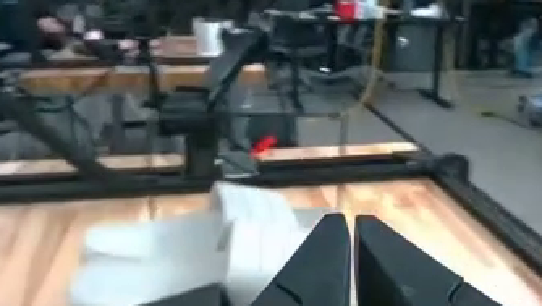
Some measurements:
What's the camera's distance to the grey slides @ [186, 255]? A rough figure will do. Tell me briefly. From the viewpoint of this photo, the grey slides @ [186, 255] is 0.50m away.
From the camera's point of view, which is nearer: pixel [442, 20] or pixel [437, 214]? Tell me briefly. Of pixel [442, 20] and pixel [437, 214], nearest the camera position is pixel [437, 214].
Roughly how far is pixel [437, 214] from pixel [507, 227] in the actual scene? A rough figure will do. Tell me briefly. A string stretched from pixel [437, 214] to pixel [507, 227] would measure 0.10m.
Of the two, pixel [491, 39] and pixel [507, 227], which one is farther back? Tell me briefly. From the camera's viewpoint, the farther of pixel [491, 39] and pixel [507, 227] is pixel [491, 39].
